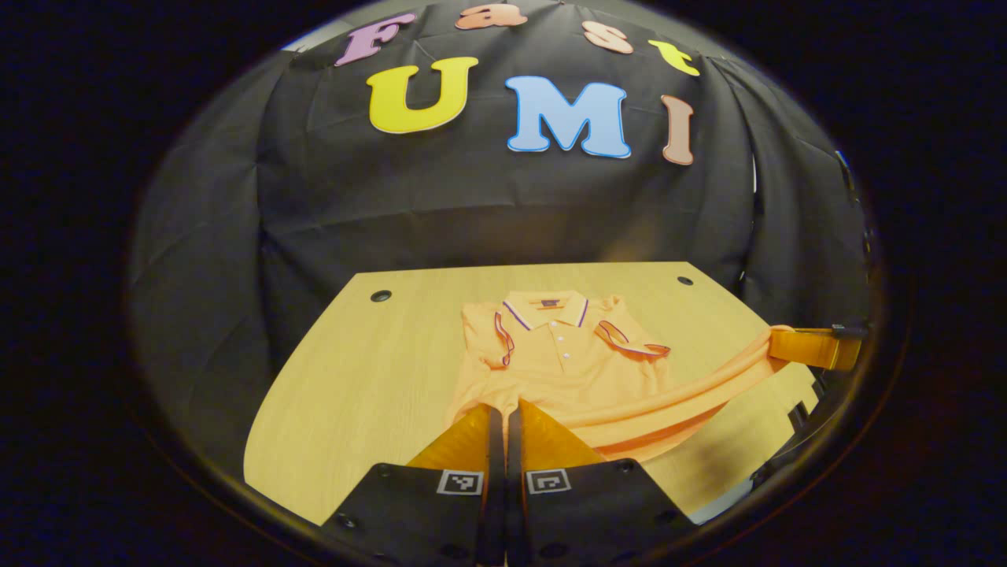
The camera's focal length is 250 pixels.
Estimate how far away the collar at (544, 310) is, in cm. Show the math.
True size ≈ 16.1 cm
Endpoints: (511, 311), (586, 309)
Size in pixels = √((586 - 511)² + (311 - 309)²) = 75 px
Depth = focal length × true size / size in pixels = 250 × 16.1 / 75 = 53.7 cm
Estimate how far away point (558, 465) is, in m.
0.078
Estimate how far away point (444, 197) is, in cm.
67.1
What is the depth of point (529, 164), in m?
0.632
